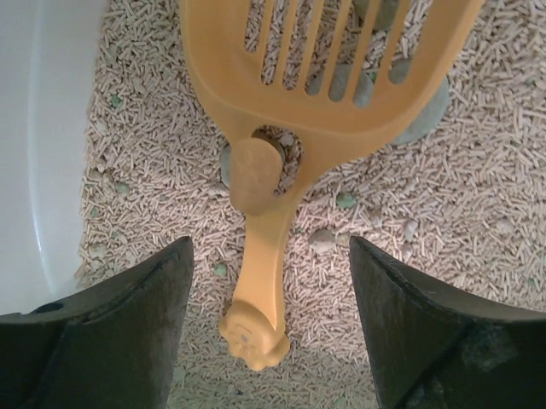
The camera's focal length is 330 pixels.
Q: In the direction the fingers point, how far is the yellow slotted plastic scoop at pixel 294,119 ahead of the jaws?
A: 26 mm.
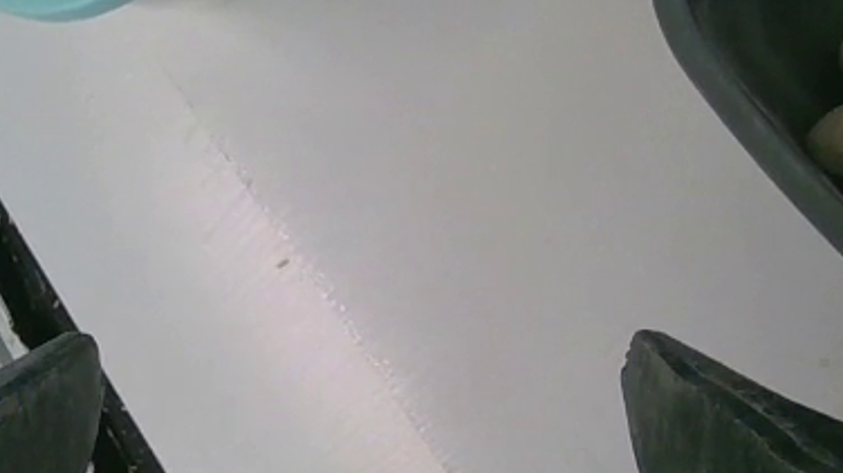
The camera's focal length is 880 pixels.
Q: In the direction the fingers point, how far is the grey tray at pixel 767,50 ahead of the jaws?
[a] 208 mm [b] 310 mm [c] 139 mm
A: c
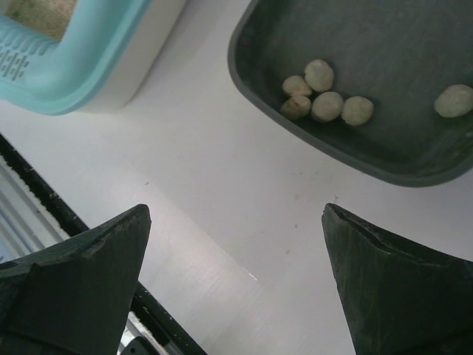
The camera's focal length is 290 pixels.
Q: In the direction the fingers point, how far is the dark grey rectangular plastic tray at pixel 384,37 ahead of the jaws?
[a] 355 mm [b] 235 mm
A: b
